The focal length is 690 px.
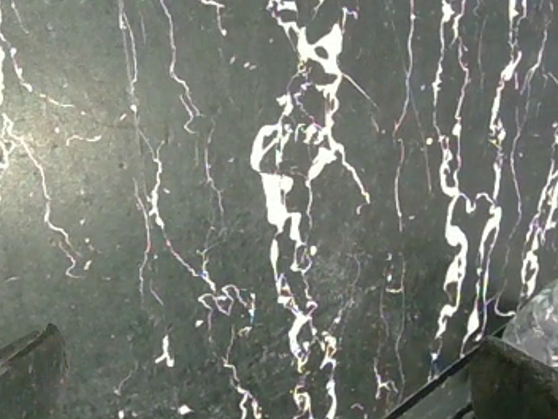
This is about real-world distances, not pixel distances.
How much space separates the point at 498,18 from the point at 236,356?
240mm

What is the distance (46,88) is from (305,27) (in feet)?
0.39

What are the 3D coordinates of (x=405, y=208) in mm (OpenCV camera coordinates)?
(70, 0, 384)

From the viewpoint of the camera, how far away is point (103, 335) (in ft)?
0.87

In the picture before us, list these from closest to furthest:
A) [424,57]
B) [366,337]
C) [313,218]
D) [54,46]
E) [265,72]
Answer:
[54,46] → [265,72] → [313,218] → [424,57] → [366,337]

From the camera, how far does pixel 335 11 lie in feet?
1.00

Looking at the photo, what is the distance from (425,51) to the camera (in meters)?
0.36

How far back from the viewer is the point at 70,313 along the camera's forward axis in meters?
0.25

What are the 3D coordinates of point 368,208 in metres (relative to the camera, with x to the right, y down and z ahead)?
(0.047, 0.000, 0.360)

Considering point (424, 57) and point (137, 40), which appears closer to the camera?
point (137, 40)

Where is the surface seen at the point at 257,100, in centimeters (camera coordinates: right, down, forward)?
(-0.9, -4.4, 28.7)

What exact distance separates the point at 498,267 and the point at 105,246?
1.055 ft

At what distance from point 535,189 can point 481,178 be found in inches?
3.20

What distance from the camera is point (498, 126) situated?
0.43 metres

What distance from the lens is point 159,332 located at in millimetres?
284

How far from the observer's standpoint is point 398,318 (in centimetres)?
41.2

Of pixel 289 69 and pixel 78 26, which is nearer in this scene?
pixel 78 26

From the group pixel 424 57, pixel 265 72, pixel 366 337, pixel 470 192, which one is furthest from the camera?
pixel 470 192

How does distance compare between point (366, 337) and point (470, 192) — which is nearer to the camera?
point (366, 337)

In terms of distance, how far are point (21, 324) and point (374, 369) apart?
0.23 metres

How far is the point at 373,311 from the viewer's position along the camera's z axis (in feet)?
1.28

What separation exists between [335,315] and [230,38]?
0.538ft

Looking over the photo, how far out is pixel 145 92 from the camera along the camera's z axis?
0.25 m
